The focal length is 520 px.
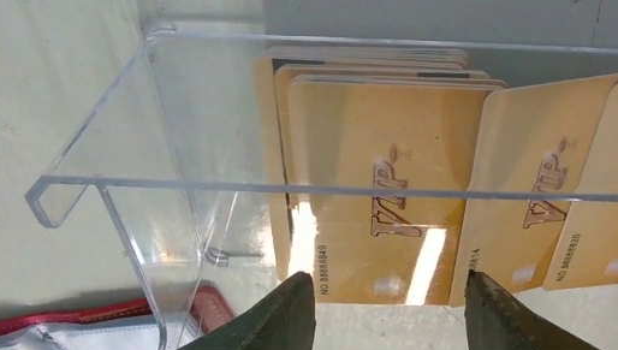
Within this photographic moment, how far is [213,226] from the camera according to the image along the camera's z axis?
0.626 feet

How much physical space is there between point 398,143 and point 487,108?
0.079ft

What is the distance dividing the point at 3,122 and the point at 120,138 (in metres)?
0.03

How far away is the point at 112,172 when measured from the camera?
17.8 centimetres

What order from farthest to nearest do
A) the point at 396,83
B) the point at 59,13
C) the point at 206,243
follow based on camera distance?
the point at 206,243 > the point at 59,13 > the point at 396,83

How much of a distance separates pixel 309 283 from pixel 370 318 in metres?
0.10

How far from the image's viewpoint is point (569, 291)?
201mm

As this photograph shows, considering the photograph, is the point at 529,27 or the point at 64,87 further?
the point at 64,87

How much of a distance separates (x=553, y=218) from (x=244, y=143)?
3.98 inches

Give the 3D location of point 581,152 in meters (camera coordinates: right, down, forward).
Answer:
(0.079, -0.007, 0.141)

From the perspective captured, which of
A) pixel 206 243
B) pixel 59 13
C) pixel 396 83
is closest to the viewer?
pixel 396 83

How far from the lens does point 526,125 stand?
0.13m

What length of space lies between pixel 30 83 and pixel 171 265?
0.08m

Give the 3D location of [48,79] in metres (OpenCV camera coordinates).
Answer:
(-0.071, -0.026, 0.159)

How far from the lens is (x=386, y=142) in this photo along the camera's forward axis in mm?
134

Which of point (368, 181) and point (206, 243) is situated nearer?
point (368, 181)

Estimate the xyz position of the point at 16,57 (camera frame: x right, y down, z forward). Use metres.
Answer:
(-0.077, -0.031, 0.155)

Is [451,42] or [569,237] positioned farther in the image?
[569,237]

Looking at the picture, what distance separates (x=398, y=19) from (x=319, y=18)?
21mm

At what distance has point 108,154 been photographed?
173mm

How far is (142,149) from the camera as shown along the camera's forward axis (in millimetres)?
171

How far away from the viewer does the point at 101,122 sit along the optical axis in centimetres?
16.6

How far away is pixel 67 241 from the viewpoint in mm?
203
